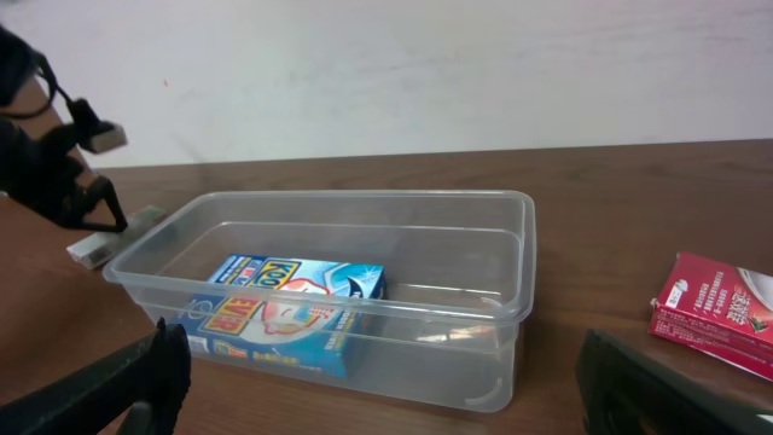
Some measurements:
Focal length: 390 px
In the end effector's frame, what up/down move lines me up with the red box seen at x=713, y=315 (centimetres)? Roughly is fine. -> In gripper coordinates, the vertical correction needed to align with the red box seen at x=713, y=315 is 9 cm down.
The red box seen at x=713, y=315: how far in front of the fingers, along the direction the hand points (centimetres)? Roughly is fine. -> Approximately 13 cm.
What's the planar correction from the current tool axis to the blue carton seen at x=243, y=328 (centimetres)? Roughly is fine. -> Go 11 cm to the left and 13 cm down.
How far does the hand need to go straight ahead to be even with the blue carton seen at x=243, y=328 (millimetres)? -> That'd be 159 mm.
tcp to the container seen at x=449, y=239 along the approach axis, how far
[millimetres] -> Roughly 223 mm.
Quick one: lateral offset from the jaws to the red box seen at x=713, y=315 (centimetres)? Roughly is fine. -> Maybe 21 cm to the right.
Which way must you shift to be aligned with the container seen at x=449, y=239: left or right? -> It's right for the container seen at x=449, y=239.
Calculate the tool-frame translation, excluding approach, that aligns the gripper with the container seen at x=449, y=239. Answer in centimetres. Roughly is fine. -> The alignment correction needed for the container seen at x=449, y=239 in the gripper's own frame is 6 cm to the right and 9 cm down.
